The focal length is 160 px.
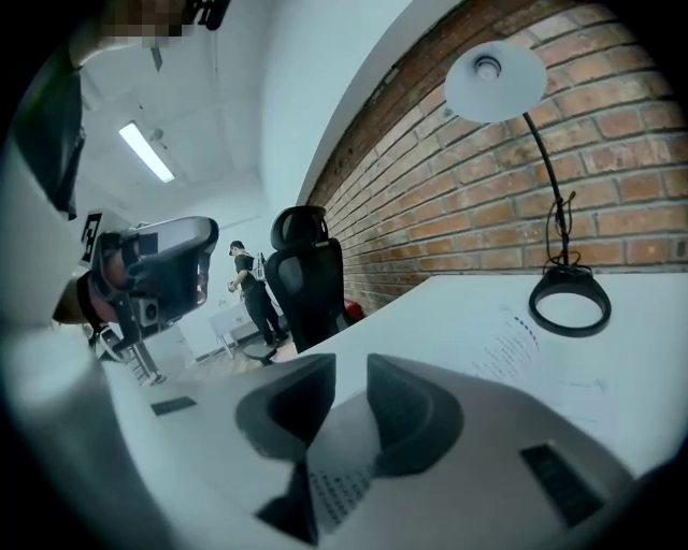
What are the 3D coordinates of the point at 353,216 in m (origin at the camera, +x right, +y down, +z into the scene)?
(0.030, -0.312, 0.867)

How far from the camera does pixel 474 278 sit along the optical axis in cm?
38.7

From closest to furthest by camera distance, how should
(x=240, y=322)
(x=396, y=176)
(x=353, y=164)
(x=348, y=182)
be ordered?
(x=396, y=176) < (x=353, y=164) < (x=348, y=182) < (x=240, y=322)

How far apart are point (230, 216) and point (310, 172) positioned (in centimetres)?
295.7

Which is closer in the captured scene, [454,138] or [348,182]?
[454,138]

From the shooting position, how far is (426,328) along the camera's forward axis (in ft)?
0.941

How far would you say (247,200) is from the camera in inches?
113.88

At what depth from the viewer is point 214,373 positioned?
2.003m

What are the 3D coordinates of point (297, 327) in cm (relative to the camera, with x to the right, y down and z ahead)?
(-21.0, 22.7, 63.8)

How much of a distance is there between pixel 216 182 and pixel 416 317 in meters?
4.251

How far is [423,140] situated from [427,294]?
1.516 ft

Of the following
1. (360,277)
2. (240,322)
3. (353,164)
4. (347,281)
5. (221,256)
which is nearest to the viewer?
(353,164)

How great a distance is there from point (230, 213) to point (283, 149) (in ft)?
8.309

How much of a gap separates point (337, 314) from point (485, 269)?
64.0 centimetres

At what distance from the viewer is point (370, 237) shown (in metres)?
0.805

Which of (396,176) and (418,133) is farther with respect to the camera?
(396,176)

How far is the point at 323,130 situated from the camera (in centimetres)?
54.5

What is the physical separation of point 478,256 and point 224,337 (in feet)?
12.154

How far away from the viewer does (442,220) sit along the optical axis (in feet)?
1.456

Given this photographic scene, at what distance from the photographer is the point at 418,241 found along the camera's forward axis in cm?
55.4

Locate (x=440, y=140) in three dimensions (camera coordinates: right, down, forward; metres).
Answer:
(0.257, -0.369, 0.338)

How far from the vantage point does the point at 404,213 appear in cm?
56.2

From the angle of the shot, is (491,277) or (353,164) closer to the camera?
(491,277)
